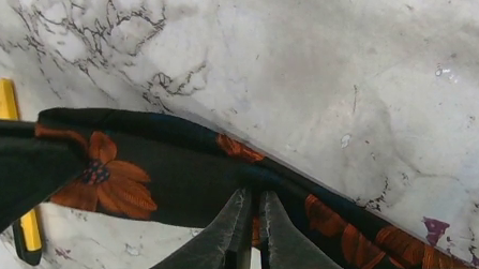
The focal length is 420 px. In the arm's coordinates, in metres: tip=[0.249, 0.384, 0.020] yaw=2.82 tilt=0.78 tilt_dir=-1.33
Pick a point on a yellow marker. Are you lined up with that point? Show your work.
Yellow marker: at (27, 229)
Going straight down, the gripper lands at: (259, 200)
Offset right in the image ≈ -0.145 m
Offset up in the image ≈ -0.041 m
Image right, in the arm's axes = (cos(yaw), sin(yaw)) = (cos(2.82), sin(2.82)) = (-0.949, 0.316)
Image up, in the arm's axes = (-sin(yaw), cos(yaw)) = (-0.316, -0.949)
Move = offset right · image right + offset up · image up = -0.145 · (-0.949, 0.316) + (-0.041) · (-0.316, -0.949) = (0.151, -0.007) m
New position = tip + move = (0.249, 0.384) + (0.151, -0.007) = (0.400, 0.377) m
Distance to move = √(0.151² + (-0.007)²) = 0.151 m
Lined up (within 0.02 m)? 0.151 ≥ 0.02, so no
